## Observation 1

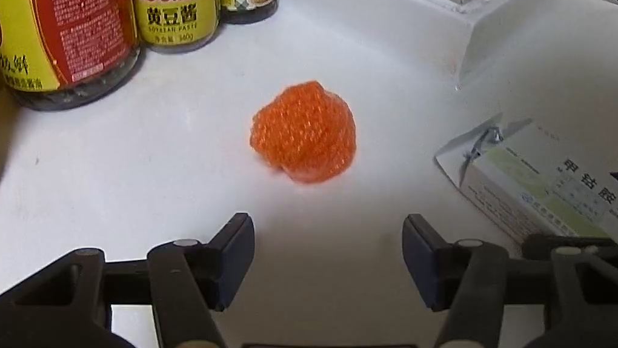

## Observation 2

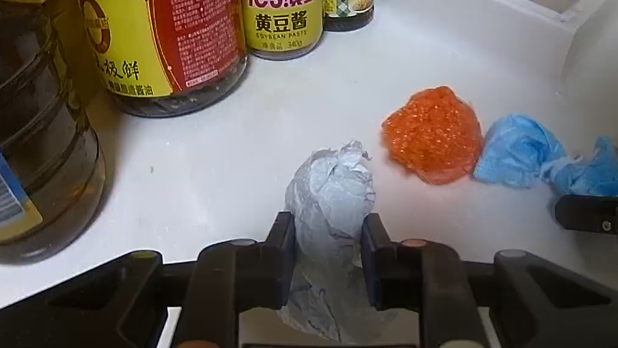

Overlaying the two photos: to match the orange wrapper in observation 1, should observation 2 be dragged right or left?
left
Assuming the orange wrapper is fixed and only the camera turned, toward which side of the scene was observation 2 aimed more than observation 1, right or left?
left
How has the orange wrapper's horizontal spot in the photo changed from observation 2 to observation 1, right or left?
left
